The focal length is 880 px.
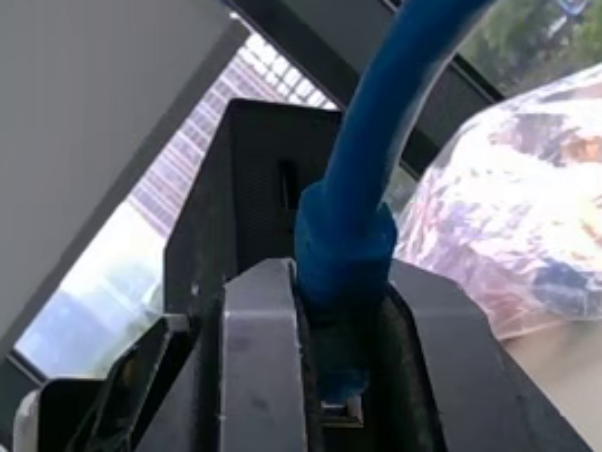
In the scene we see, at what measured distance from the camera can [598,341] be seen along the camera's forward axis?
1.504 ft

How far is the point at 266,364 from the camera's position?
0.242ft

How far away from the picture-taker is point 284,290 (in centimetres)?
8.7

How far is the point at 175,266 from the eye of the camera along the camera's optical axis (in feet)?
0.618

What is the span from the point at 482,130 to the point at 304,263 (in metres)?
0.558

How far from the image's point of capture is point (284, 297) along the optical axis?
0.085 m

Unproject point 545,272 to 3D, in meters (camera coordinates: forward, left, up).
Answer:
(0.502, -0.137, -0.027)

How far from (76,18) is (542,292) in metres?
0.962

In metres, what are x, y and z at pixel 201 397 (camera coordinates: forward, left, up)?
(0.074, 0.008, -0.014)

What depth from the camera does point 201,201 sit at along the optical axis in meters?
0.167

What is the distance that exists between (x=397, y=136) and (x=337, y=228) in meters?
0.011

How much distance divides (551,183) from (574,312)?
3.87 inches

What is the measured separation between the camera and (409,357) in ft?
0.253

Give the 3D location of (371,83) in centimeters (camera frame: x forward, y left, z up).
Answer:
(7.5, -0.6, 1.2)

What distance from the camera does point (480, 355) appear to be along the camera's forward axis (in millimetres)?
77

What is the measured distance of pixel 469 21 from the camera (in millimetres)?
67
